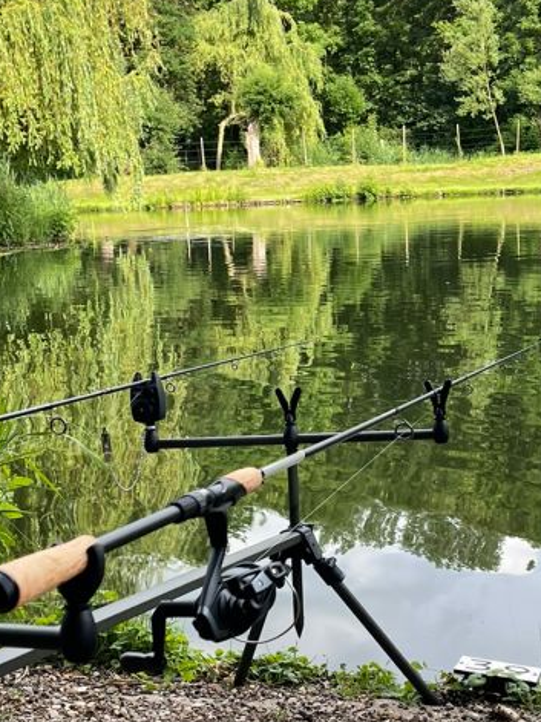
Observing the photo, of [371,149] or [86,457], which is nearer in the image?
[86,457]

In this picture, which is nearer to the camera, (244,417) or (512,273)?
(244,417)

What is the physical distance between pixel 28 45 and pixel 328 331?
22.3 ft

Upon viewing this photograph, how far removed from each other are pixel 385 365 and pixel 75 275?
9.05 m

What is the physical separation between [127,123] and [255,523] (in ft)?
42.5

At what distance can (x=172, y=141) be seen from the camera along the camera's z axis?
4467cm

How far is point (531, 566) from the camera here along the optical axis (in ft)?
20.6

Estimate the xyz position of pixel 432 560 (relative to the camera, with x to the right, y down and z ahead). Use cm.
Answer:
(86, 106, 647)

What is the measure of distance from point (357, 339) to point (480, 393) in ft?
9.30

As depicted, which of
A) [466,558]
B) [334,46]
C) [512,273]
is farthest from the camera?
[334,46]

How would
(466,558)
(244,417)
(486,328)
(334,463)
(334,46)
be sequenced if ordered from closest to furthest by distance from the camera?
(466,558) → (334,463) → (244,417) → (486,328) → (334,46)

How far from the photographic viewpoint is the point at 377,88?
54.2m

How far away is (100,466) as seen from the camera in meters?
8.34

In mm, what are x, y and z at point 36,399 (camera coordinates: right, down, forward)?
(-1930, 327, 10330)

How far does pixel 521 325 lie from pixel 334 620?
28.6 feet

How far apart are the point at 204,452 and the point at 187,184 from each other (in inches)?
1198

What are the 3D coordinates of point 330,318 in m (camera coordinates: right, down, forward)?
(0.72, -0.50, 14.81)

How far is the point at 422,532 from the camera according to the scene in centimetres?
696

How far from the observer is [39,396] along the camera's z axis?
10.3m

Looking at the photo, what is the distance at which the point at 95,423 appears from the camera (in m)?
9.82

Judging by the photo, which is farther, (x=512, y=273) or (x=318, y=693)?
(x=512, y=273)

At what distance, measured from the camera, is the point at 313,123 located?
43330mm

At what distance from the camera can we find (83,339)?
528 inches
